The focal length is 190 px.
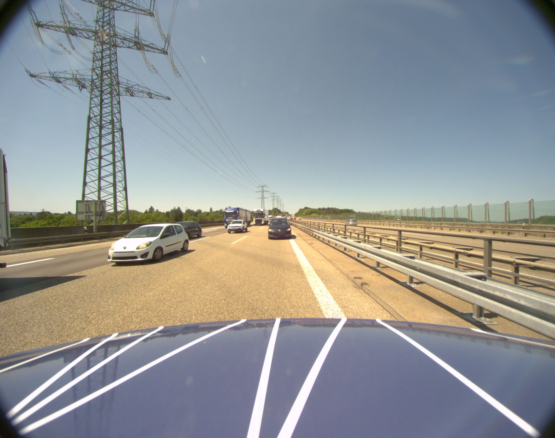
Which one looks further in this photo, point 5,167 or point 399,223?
point 399,223

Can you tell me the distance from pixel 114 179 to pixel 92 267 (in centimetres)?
4877

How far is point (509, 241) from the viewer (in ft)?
49.9

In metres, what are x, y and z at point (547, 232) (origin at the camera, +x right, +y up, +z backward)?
(22.97, -0.94, -16.65)

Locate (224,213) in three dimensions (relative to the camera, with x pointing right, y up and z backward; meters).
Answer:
(-10.03, 1.40, -36.21)

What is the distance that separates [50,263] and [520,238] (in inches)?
1337

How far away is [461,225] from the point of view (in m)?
25.9

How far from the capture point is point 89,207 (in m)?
17.3

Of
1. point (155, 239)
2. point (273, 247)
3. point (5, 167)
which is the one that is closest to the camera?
point (5, 167)

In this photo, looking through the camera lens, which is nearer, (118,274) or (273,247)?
(118,274)

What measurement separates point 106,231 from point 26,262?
10.5 m

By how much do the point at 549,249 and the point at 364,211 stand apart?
154 ft

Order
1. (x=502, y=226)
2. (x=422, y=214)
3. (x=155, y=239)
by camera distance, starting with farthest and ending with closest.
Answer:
1. (x=422, y=214)
2. (x=502, y=226)
3. (x=155, y=239)

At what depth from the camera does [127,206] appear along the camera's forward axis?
49.9 metres

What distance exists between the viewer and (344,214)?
74.7 metres

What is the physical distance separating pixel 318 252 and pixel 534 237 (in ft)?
75.1

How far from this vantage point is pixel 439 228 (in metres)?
29.4

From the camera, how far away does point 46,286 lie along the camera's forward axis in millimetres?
5393

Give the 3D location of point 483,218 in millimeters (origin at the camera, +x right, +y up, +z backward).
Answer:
(24343, 323, -23184)

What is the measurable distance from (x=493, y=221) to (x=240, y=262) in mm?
30000

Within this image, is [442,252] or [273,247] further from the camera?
[273,247]

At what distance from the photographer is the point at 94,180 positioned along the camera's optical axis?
43.2 metres

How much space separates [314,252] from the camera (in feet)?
30.2
